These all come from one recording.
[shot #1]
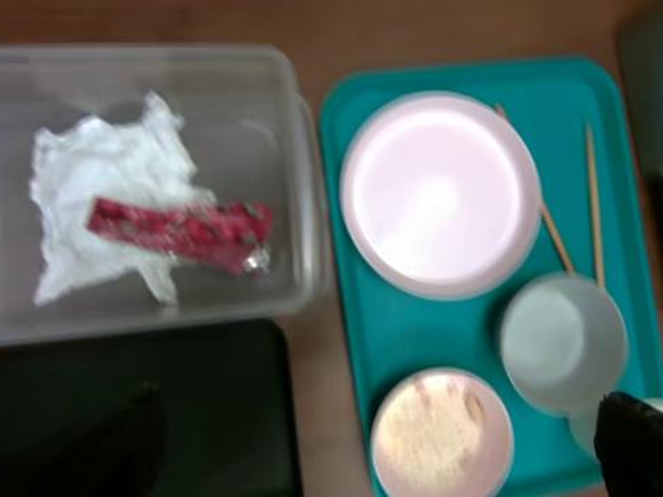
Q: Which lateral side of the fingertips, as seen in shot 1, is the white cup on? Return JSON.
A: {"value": "right"}
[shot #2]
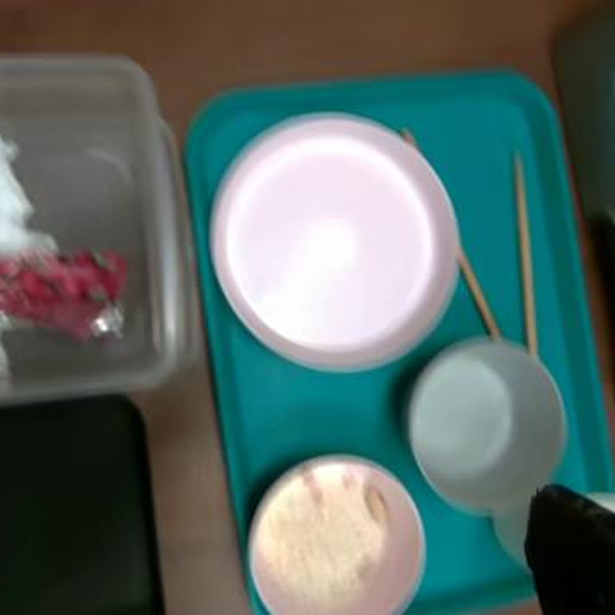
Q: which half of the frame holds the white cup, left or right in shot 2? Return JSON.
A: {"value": "right"}
